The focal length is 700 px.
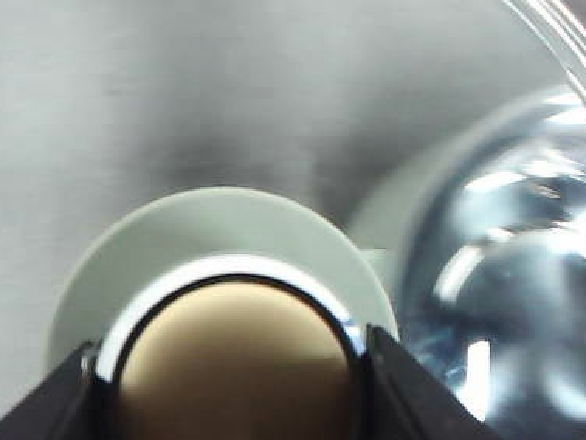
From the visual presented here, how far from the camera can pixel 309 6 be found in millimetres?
461

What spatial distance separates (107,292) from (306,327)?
1.41 inches

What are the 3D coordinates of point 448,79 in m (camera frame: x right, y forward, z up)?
(0.101, 0.464, 0.092)

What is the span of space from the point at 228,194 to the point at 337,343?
0.034 m

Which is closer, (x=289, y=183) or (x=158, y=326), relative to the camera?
(x=158, y=326)

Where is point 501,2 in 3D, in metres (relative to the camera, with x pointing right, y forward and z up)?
(0.050, 0.170, 0.052)

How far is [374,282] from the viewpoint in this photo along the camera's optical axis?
0.135 m

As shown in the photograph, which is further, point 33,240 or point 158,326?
point 33,240

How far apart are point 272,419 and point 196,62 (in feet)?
1.240

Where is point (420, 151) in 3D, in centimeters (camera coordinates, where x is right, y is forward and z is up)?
(8.2, 45.5, 4.4)

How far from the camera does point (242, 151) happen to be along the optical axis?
1.442ft

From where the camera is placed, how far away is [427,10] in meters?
0.470

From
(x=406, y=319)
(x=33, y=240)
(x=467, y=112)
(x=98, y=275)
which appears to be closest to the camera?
(x=98, y=275)

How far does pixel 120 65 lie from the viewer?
43.7 centimetres

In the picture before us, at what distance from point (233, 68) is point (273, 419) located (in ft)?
1.235

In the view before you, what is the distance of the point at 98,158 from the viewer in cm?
42.6

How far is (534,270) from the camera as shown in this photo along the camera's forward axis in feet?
1.237

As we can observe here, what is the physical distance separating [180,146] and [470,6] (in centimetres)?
21.5

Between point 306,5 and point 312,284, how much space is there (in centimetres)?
39.2

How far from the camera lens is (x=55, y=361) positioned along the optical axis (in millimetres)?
112

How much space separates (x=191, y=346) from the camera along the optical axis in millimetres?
94

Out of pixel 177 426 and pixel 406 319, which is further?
pixel 406 319

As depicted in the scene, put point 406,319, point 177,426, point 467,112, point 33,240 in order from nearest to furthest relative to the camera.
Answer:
point 177,426, point 406,319, point 33,240, point 467,112
